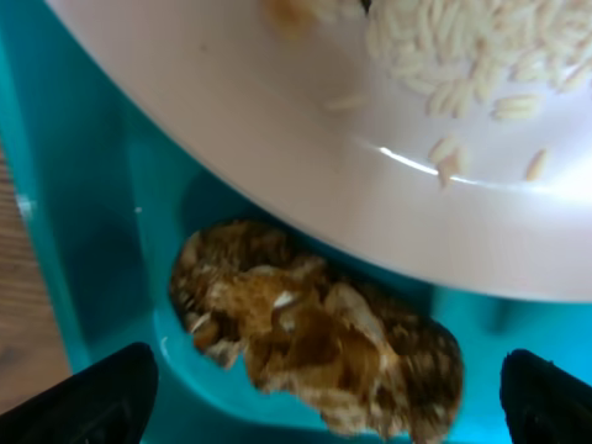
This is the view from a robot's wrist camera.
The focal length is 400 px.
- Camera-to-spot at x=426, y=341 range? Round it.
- 0.09 m
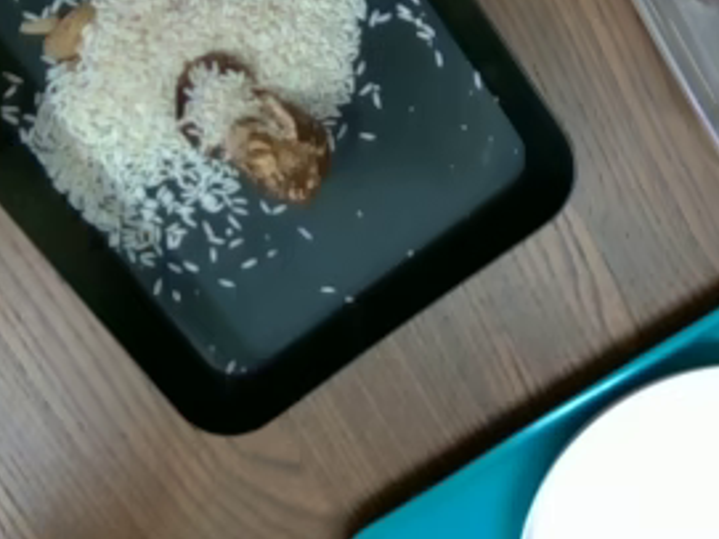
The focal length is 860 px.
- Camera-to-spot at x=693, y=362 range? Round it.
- 0.39 m
